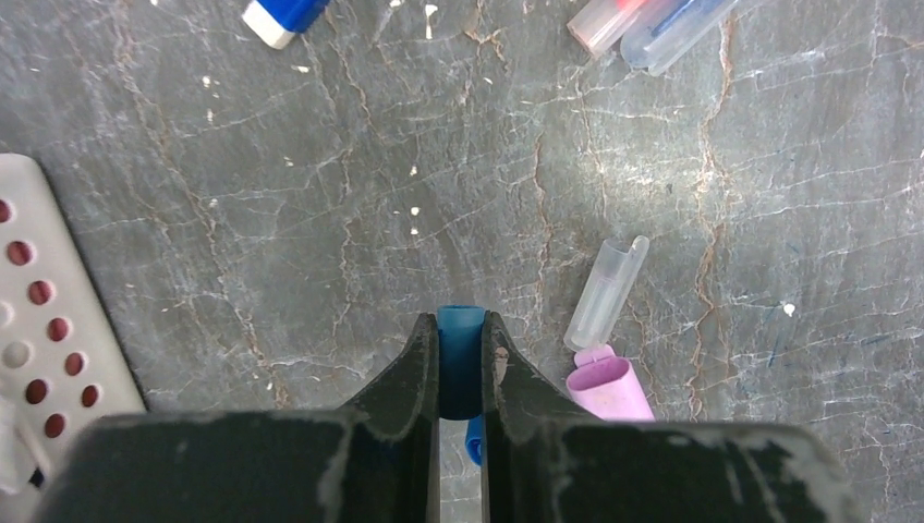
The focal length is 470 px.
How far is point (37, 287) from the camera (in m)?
0.159
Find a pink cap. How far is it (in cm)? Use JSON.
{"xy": [611, 389], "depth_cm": 16.0}
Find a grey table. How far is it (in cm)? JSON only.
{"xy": [328, 218], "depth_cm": 16.3}
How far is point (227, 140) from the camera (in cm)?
15.6
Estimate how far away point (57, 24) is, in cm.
14.6
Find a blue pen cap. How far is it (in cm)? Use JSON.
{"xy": [462, 367], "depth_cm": 11.6}
